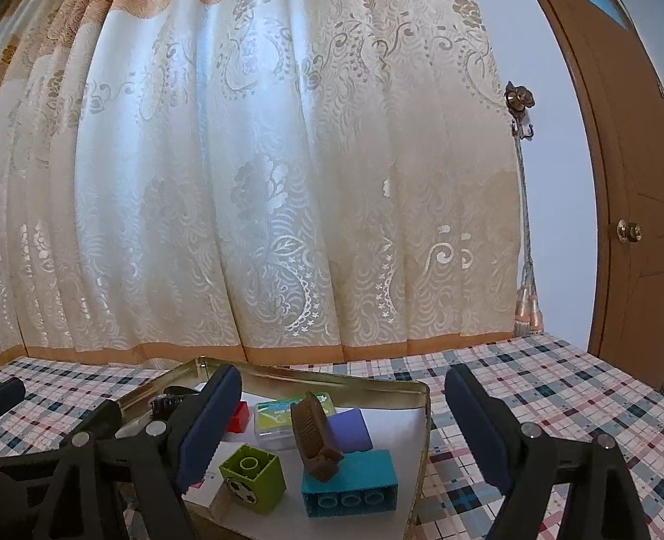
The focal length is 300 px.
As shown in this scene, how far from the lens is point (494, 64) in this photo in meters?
0.345

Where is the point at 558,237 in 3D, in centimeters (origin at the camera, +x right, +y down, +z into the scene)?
(47.3, -7.7, 48.5)

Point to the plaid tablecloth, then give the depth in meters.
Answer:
(578, 417), 0.206 meters

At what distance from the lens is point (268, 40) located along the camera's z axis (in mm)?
334

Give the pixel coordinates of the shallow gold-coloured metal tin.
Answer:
[416,441]

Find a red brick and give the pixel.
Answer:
(240, 417)

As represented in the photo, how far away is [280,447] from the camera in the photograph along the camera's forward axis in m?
0.229

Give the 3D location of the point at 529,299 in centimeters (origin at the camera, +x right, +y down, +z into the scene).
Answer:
(37.7, 5.1, 47.3)

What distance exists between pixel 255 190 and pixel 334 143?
0.130 meters

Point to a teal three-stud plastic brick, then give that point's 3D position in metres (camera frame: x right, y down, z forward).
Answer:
(350,482), at (0.011, 0.139, 0.158)

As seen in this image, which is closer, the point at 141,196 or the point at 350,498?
the point at 350,498

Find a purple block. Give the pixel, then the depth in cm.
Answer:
(350, 430), 21.9 cm

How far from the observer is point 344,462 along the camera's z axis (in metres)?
0.178

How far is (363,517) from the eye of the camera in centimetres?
15.2

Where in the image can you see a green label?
(281, 415)

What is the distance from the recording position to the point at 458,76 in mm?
351

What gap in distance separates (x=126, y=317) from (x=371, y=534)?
0.479m

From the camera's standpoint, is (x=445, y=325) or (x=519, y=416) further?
(x=445, y=325)

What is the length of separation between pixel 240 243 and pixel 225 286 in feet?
0.233

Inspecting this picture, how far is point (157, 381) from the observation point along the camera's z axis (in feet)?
0.923

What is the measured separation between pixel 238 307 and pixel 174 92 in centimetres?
34.8

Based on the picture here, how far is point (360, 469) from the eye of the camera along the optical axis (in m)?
0.170

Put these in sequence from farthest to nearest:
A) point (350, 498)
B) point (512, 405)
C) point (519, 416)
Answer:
1. point (512, 405)
2. point (519, 416)
3. point (350, 498)
